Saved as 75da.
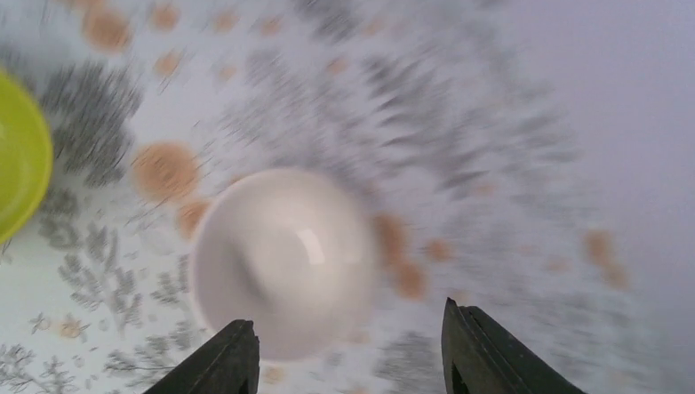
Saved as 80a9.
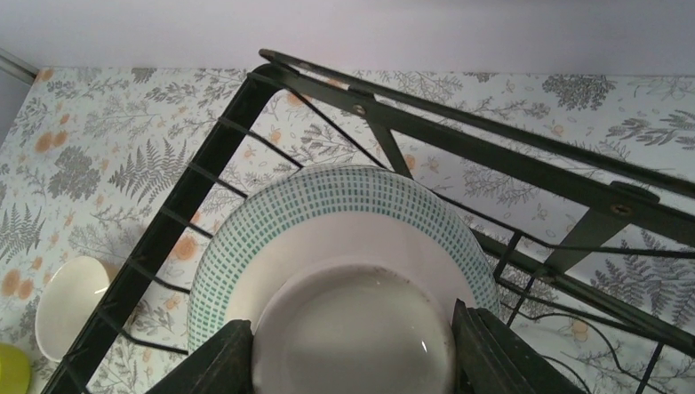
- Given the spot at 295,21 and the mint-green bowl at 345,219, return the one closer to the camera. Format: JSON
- {"estimate": "mint-green bowl at 345,219"}
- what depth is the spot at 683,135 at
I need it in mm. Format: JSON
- {"estimate_mm": 321}
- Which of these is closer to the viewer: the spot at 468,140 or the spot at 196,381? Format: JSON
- {"estimate": "spot at 196,381"}
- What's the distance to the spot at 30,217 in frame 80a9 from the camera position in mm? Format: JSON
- {"estimate_mm": 593}
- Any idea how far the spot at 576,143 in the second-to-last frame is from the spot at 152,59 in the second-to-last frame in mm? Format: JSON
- {"estimate_mm": 420}
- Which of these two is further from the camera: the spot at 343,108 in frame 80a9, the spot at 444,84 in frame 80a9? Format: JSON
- {"estimate": "spot at 444,84 in frame 80a9"}
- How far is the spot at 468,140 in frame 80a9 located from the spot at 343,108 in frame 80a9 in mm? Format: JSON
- {"estimate_mm": 58}
